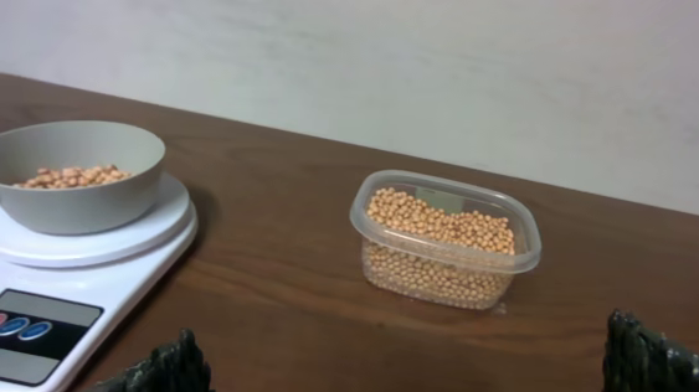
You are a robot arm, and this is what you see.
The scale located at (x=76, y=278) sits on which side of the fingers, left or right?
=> Left
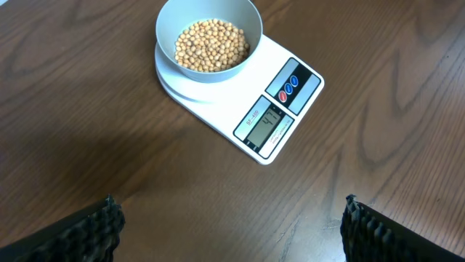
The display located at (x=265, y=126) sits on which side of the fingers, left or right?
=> Right
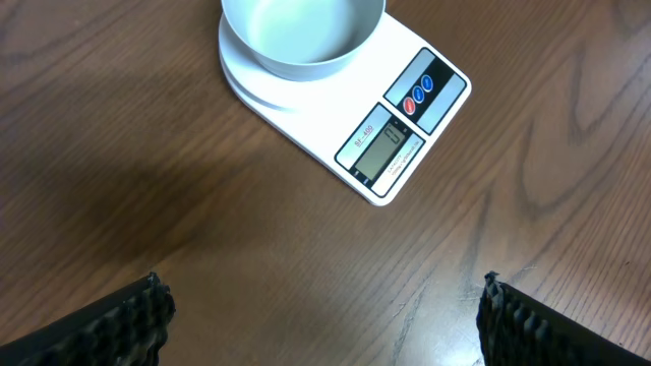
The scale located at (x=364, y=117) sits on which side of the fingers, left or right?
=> Right
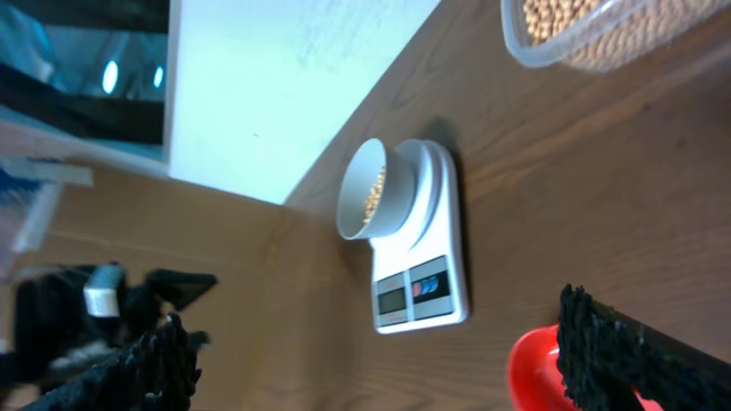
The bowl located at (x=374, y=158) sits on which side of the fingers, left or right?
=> Right
